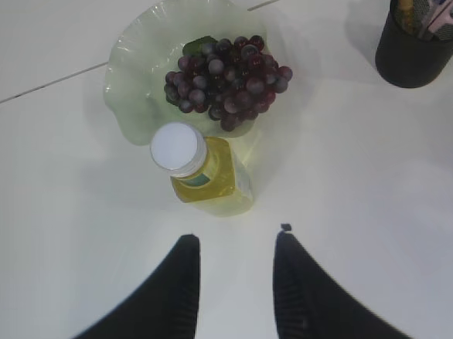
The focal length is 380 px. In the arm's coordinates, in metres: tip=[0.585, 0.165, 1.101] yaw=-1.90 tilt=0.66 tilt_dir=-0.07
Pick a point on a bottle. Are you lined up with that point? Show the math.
Bottle: pixel (206, 177)
Going straight down, the gripper lands at: (290, 268)
Offset right in the picture: about -0.060 m
Offset up in the picture: about 0.074 m
Picture right, in the arm's axes = (cos(yaw), sin(yaw)) = (cos(-1.90), sin(-1.90)) = (-0.323, -0.946)
Picture up, in the arm's axes = (-sin(yaw), cos(yaw)) = (0.946, -0.323)
Move = offset right * picture right + offset up * picture up = -0.060 * (-0.323, -0.946) + 0.074 * (0.946, -0.323) = (0.089, 0.033) m
Goal = tip + move = (0.585, 0.165) + (0.089, 0.033) = (0.674, 0.198) m
Length of the move = sqrt(0.089^2 + 0.033^2) = 0.095 m
Lined up (within 0.02 m)? 0.095 >= 0.02, so no
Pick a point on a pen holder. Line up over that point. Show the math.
Pen holder: pixel (414, 50)
Going straight down, the gripper lands at: (290, 268)
Offset right in the picture: about 0.136 m
Offset up in the picture: about 0.214 m
Picture right, in the arm's axes = (cos(yaw), sin(yaw)) = (cos(-1.90), sin(-1.90)) = (-0.323, -0.946)
Picture up, in the arm's axes = (-sin(yaw), cos(yaw)) = (0.946, -0.323)
Move = offset right * picture right + offset up * picture up = 0.136 * (-0.323, -0.946) + 0.214 * (0.946, -0.323) = (0.159, -0.198) m
Goal = tip + move = (0.585, 0.165) + (0.159, -0.198) = (0.744, -0.033) m
Length of the move = sqrt(0.159^2 + (-0.198)^2) = 0.254 m
Lined up before moving (within 0.02 m)? 0.254 >= 0.02, so no
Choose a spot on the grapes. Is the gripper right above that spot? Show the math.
Grapes: pixel (229, 82)
Going straight down, the gripper lands at: (290, 268)
Offset right in the picture: about -0.059 m
Offset up in the picture: about 0.206 m
Picture right, in the arm's axes = (cos(yaw), sin(yaw)) = (cos(-1.90), sin(-1.90)) = (-0.323, -0.946)
Picture up, in the arm's axes = (-sin(yaw), cos(yaw)) = (0.946, -0.323)
Move = offset right * picture right + offset up * picture up = -0.059 * (-0.323, -0.946) + 0.206 * (0.946, -0.323) = (0.214, -0.011) m
Goal = tip + move = (0.585, 0.165) + (0.214, -0.011) = (0.799, 0.154) m
Length of the move = sqrt(0.214^2 + (-0.011)^2) = 0.214 m
Lined up (within 0.02 m)? 0.214 >= 0.02, so no
